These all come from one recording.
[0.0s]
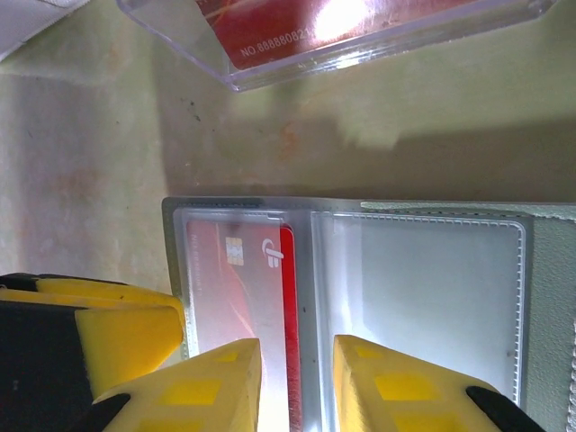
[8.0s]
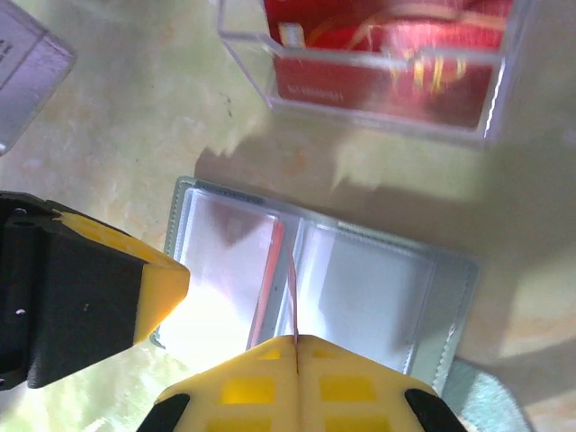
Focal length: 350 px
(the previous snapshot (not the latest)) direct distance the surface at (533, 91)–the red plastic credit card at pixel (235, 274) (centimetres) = 11.1
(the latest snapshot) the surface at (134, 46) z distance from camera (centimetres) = 22.7
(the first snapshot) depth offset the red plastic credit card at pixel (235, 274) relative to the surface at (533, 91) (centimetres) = 5.3
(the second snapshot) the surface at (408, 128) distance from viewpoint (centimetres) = 14.6
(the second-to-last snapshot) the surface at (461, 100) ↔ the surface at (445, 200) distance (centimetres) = 2.8
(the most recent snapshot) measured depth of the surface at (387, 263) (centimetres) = 14.5
